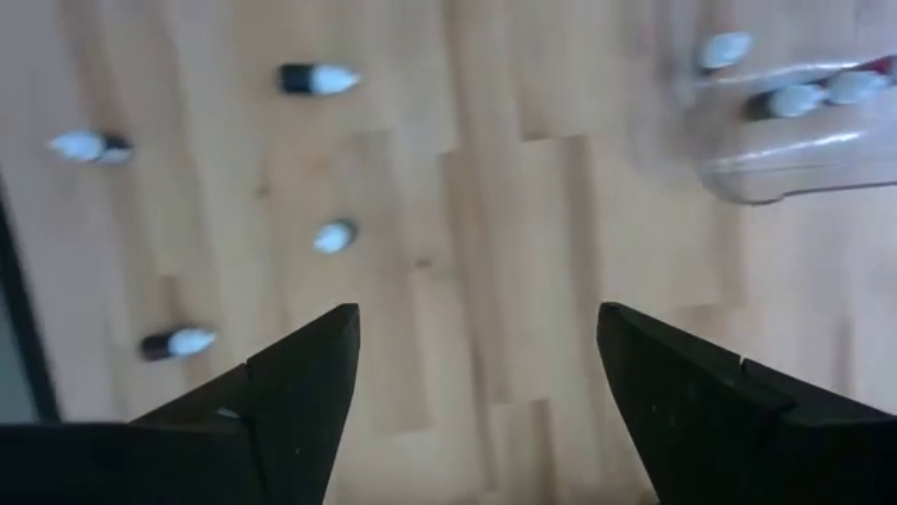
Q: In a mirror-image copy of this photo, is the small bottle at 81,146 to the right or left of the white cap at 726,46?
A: right
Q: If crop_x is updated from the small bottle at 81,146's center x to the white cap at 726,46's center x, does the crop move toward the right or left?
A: right
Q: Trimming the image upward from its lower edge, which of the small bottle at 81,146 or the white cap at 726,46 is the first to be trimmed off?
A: the small bottle
